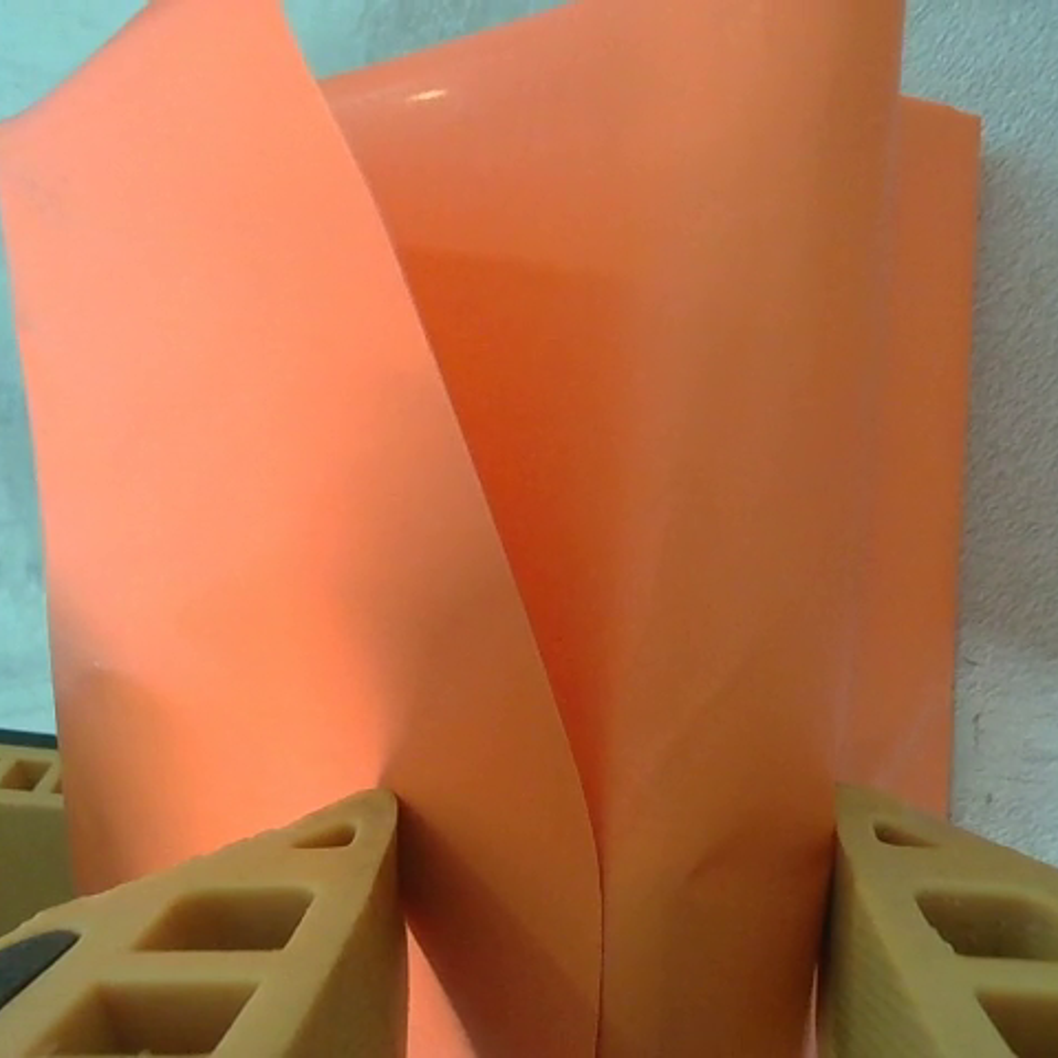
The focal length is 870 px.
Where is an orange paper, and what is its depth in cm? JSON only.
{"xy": [499, 439], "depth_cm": 8.3}
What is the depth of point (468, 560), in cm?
8.1
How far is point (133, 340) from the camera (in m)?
0.11
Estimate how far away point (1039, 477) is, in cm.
11.1
